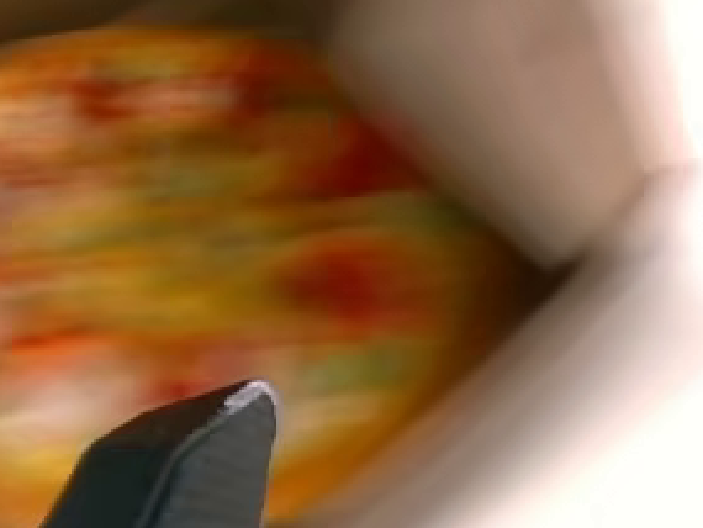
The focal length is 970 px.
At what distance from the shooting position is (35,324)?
0.250 metres

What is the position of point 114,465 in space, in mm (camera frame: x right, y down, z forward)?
(-18, 16, 77)

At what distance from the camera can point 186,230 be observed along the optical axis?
0.877 ft

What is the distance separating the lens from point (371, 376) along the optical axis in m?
0.236

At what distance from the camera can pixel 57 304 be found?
0.253m

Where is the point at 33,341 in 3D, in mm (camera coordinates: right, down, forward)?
(-76, 19, 247)

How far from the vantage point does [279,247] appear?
26.1 cm

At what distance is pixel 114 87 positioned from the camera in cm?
30.1

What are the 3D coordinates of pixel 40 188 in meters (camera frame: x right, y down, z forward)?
(-0.083, -0.020, 0.278)

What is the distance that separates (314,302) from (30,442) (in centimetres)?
7.3

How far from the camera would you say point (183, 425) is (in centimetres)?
8.5

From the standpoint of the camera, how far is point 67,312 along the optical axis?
25.2cm

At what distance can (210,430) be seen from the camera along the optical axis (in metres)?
0.083

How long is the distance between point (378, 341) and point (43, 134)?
0.119 metres
